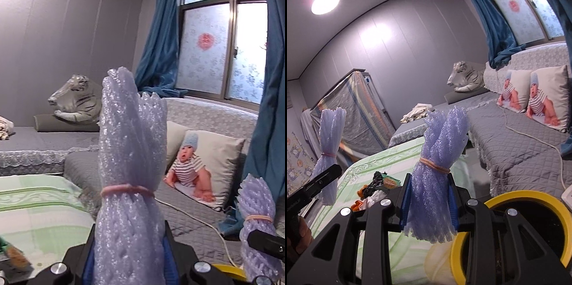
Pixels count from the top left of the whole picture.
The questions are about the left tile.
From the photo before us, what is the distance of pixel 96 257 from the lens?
0.075 metres

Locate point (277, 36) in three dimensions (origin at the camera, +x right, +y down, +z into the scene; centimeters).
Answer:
(79.6, -67.1, 92.3)

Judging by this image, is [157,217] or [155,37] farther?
[155,37]

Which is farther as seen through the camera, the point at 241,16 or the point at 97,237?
the point at 241,16

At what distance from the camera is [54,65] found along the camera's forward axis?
2.059m

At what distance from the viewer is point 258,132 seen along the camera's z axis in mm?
932

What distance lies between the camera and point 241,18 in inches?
59.72

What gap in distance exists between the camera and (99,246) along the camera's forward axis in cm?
7.8

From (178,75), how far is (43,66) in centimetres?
144.8

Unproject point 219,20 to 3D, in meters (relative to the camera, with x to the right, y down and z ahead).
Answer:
(0.759, -1.228, 1.691)

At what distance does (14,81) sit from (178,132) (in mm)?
1751

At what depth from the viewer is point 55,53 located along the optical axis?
2026 mm

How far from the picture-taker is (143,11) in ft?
7.880

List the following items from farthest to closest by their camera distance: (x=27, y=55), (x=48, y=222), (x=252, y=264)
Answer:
(x=27, y=55) > (x=48, y=222) > (x=252, y=264)

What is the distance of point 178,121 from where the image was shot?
4.854 feet

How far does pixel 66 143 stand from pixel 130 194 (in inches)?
63.22

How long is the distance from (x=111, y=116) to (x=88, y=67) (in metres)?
2.428
